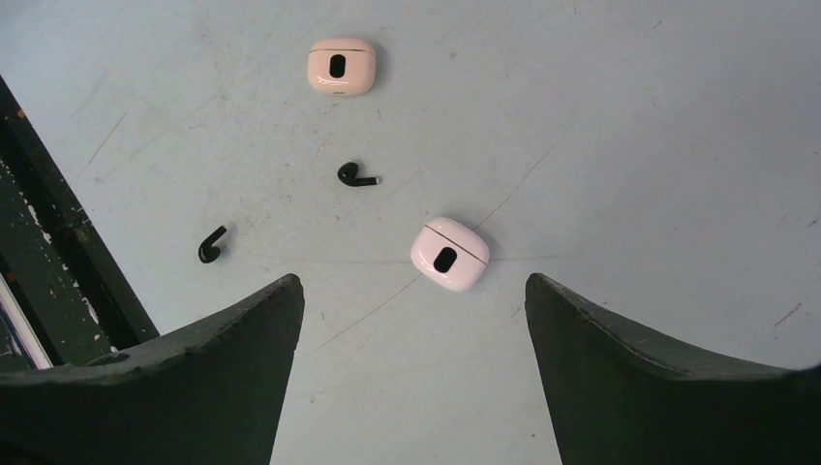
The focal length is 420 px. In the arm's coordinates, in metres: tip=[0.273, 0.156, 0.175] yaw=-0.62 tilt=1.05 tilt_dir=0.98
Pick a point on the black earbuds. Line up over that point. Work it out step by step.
Black earbuds: at (357, 176)
Going straight down, the gripper lands at: (428, 293)
Gap right in the image ≈ -0.054 m
Gap up in the image ≈ 0.092 m
Image right, in the arm's axes = (cos(yaw), sin(yaw)) = (cos(-0.62), sin(-0.62)) = (0.814, -0.581)
Image up, in the arm's axes = (-sin(yaw), cos(yaw)) = (0.581, 0.814)
Move = gap right · image right + gap up · image up = -0.054 · (0.814, -0.581) + 0.092 · (0.581, 0.814) = (0.009, 0.106) m
New position = tip + move = (0.273, 0.156) + (0.009, 0.106) = (0.282, 0.262) m
Distance to move = √(0.009² + 0.106²) = 0.106 m
Already lined up (within 0.02 m)? 0.106 ≥ 0.02, so no
